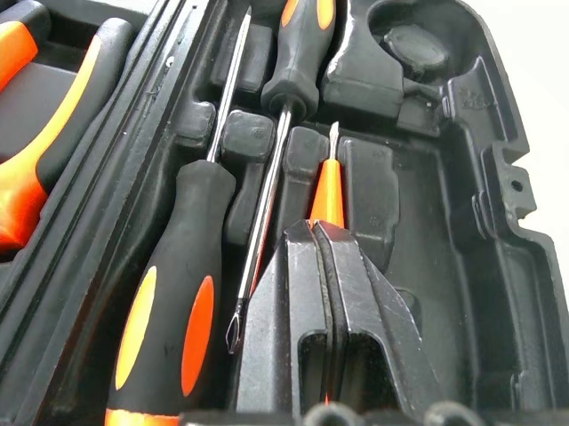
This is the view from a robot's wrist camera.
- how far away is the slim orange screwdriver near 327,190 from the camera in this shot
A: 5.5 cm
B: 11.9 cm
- B
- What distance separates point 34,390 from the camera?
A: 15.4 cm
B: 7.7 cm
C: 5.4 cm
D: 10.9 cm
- B
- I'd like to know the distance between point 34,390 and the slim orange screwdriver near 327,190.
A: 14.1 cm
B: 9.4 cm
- B
